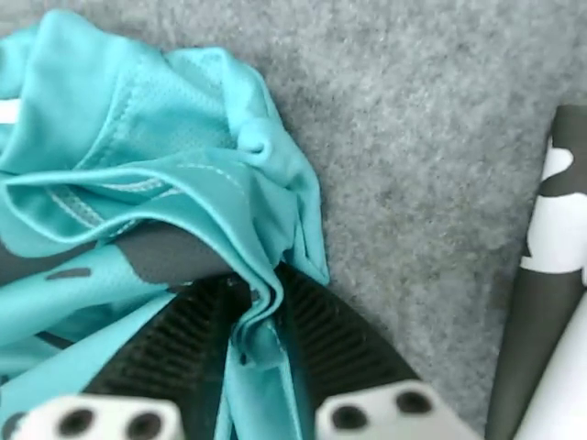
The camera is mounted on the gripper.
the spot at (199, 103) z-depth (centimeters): 10.6
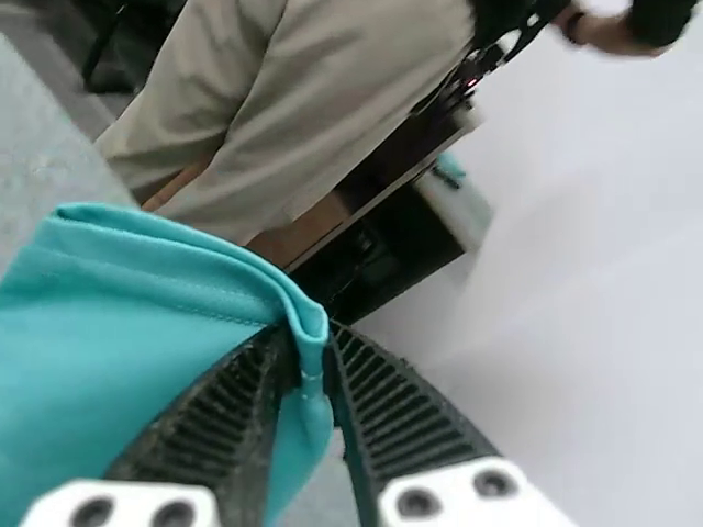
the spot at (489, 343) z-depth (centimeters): 153.1
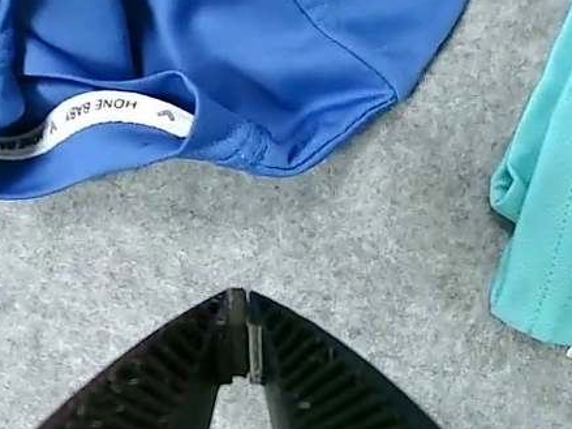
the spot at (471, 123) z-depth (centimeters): 18.0
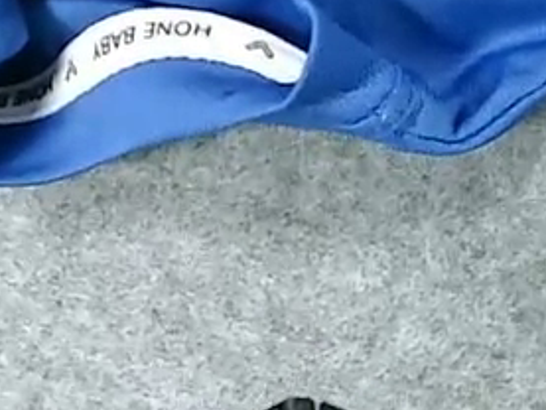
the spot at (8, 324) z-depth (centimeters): 21.0
